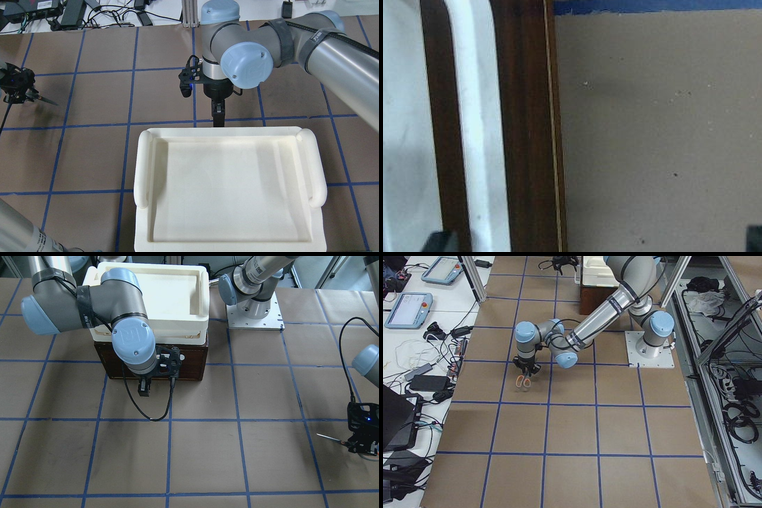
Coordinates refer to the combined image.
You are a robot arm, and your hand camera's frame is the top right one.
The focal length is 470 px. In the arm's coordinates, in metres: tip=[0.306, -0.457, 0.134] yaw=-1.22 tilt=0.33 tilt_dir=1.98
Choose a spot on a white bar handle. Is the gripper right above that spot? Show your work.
White bar handle: pixel (475, 128)
Going straight down, the gripper lands at: (657, 133)
Offset right in the image ≈ -0.027 m
Offset up in the image ≈ 0.044 m
Image right, in the arm's axes = (cos(yaw), sin(yaw)) = (cos(-1.22), sin(-1.22)) = (0.344, -0.939)
Image up, in the arm's axes = (-sin(yaw), cos(yaw)) = (0.939, 0.344)
Move = offset right · image right + offset up · image up = -0.027 · (0.344, -0.939) + 0.044 · (0.939, 0.344) = (0.032, 0.040) m
Target = tip + move = (0.306, -0.457) + (0.032, 0.040) = (0.338, -0.417) m
Length of the move = √(0.032² + 0.040²) = 0.051 m
Lined up (within 0.02 m)? 0.051 ≥ 0.02, so no
